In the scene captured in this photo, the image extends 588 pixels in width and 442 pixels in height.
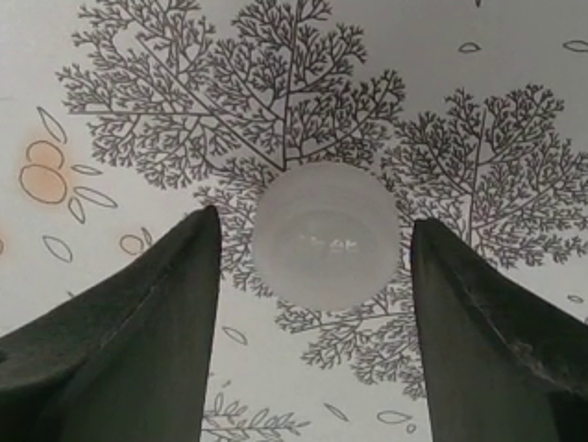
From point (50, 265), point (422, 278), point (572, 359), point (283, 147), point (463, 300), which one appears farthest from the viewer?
point (50, 265)

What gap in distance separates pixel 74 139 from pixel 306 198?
0.173 feet

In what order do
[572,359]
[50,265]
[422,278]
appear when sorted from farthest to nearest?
[50,265] → [422,278] → [572,359]

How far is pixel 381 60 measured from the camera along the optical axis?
14.4 centimetres

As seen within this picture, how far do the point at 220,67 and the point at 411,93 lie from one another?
40 mm

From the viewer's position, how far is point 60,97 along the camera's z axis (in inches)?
6.08

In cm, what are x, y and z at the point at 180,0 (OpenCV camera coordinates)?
(-2.2, -4.3, 14.1)

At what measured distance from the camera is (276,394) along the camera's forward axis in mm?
199

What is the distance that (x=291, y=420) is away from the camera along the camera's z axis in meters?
0.205

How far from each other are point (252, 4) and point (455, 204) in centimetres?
6.3

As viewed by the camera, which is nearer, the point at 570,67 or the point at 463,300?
the point at 463,300

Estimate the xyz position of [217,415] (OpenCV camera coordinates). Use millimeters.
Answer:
(-21, 52, 205)

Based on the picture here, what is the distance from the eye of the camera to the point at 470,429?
9.1cm

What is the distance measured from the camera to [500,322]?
8.9 centimetres

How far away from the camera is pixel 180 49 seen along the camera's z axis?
146mm

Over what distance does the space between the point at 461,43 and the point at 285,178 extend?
1.87 inches

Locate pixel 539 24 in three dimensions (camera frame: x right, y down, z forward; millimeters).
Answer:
(48, -38, 138)

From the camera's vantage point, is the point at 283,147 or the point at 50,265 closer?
the point at 283,147

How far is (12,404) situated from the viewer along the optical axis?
5.2 centimetres

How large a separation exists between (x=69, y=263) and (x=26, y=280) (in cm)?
1.3

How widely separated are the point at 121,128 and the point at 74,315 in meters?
0.071

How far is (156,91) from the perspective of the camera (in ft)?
0.499

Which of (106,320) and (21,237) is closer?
(106,320)
